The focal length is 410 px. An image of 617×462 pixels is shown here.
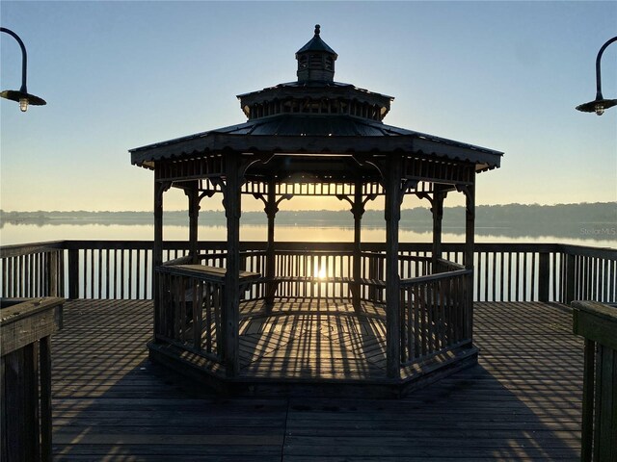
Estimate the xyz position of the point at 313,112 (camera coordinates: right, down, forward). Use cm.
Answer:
(7, -163, 566)

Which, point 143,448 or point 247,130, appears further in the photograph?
point 247,130

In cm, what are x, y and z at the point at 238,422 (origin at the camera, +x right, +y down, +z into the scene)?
(-61, 166, 360)

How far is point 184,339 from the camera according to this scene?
5.00 m

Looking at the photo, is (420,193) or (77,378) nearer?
(77,378)

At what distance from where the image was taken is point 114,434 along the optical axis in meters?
3.36

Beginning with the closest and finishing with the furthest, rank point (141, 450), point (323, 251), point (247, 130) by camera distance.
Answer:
point (141, 450) < point (247, 130) < point (323, 251)

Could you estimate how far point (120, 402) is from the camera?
3.93m

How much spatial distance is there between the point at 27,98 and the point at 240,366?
3.62m

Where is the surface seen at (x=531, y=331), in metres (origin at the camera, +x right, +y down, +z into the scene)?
(3.51, 1.59, 6.53)

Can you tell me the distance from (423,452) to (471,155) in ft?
10.2

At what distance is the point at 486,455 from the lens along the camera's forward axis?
3.10 metres

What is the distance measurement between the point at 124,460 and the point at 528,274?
98.2 feet

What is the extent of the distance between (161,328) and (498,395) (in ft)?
13.0

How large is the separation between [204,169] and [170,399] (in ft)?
7.80

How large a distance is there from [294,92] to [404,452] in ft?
14.3

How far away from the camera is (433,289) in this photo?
4809 millimetres

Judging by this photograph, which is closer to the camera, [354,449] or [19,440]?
[19,440]

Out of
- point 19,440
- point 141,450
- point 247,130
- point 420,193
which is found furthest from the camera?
point 420,193

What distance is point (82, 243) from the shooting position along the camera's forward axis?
8.67m

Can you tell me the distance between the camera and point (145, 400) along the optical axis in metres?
3.99

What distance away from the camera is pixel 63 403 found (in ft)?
12.8

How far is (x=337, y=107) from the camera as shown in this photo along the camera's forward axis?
223 inches
